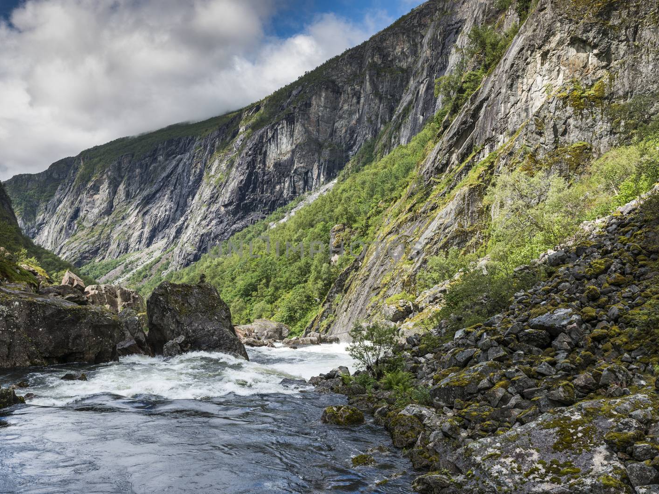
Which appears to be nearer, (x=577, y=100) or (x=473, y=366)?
(x=473, y=366)

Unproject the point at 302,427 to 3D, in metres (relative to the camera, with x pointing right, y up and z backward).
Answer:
(-1.06, -7.08, -15.60)

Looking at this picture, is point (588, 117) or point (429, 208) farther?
point (429, 208)

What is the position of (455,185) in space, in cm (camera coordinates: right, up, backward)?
(1745, 856, -5651)

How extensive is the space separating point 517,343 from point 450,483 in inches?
269

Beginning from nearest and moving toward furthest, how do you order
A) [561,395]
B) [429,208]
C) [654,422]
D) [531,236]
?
[654,422] → [561,395] → [531,236] → [429,208]

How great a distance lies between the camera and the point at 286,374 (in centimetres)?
2886

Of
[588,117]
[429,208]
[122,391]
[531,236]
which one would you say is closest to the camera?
[122,391]

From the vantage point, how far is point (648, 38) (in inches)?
1626

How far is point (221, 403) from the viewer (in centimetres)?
1959

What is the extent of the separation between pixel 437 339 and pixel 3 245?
4104cm

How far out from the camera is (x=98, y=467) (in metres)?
10.9

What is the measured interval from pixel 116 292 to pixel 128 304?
2.73 meters

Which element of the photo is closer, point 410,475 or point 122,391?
point 410,475

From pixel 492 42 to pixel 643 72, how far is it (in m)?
35.7

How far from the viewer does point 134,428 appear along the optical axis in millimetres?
14696

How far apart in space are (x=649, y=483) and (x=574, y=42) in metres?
52.6

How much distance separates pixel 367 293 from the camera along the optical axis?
58802 millimetres

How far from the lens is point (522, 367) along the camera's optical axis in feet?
41.8

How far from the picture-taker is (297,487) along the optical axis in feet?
33.6

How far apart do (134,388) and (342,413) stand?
1223 cm

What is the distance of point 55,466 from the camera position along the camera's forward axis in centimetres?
1076

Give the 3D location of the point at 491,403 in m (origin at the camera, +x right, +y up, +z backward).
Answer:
(4.78, -4.65, -12.06)
